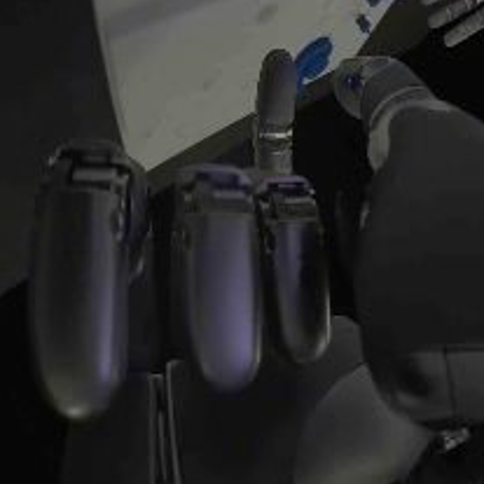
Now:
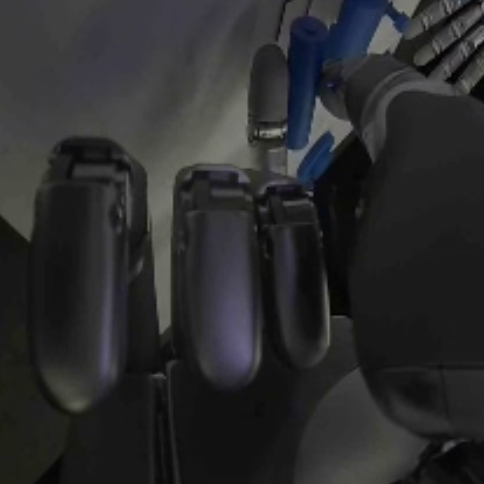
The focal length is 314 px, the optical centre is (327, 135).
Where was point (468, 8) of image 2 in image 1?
out of view
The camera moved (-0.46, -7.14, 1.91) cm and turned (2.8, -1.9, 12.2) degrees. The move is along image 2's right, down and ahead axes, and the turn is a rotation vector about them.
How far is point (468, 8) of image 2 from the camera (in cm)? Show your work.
In image 1: out of view, so can't triangulate
Depth ≈ 32.5 cm
